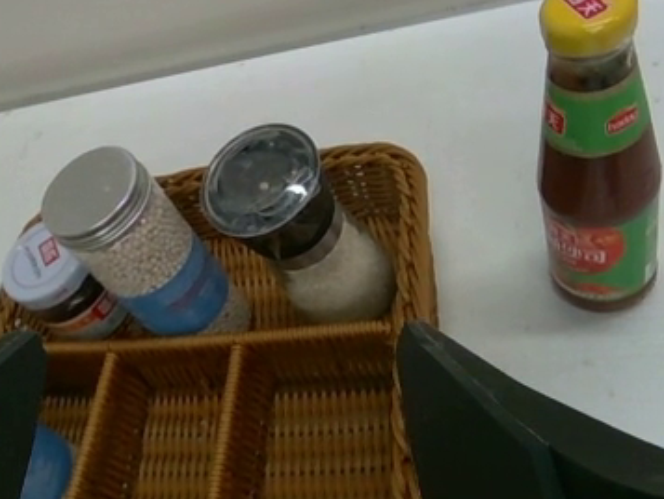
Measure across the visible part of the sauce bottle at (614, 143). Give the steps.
Physical span ~ 4.4 cm
Opposite edges: (544, 143), (655, 143)
Span in pixels = 655 - 544 = 111 px
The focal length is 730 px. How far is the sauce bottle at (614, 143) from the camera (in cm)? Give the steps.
Distance from the camera = focal length * physical span / span in pixels = 730 * 4.4 / 111 = 28.9 cm
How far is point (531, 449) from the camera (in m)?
0.082
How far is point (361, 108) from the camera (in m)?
0.552
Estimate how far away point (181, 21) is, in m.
0.669
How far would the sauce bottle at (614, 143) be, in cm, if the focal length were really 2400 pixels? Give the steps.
Distance from the camera = focal length * physical span / span in pixels = 2400 * 4.4 / 111 = 95.1 cm
